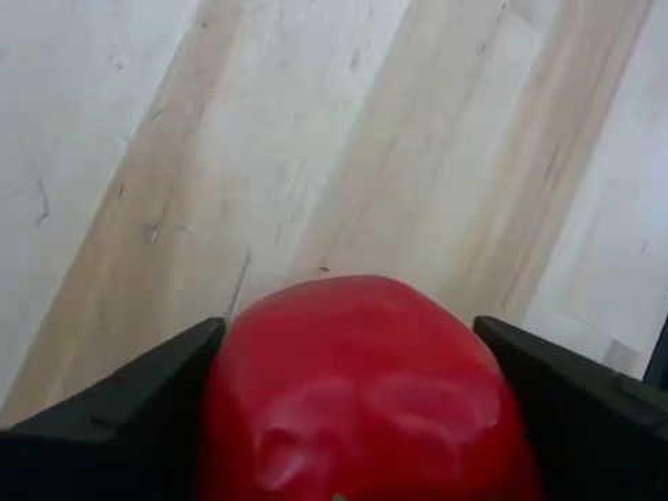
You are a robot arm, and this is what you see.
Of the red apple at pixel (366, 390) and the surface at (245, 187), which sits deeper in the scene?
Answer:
Of the red apple at pixel (366, 390) and the surface at (245, 187), the camera is farther from the surface at (245, 187).
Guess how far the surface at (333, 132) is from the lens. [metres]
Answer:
From the lens, the surface at (333, 132) is about 0.116 m away.
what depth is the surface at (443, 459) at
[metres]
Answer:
The camera is separated from the surface at (443, 459) by 0.066 m.
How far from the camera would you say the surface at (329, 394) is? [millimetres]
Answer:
From the viewpoint of this photo, the surface at (329, 394) is 68 mm away.
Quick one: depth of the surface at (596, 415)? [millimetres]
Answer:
The depth of the surface at (596, 415) is 69 mm.
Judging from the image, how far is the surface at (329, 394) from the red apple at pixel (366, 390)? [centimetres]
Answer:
From the surface at (329, 394) to the red apple at pixel (366, 390) it is 0.6 cm.
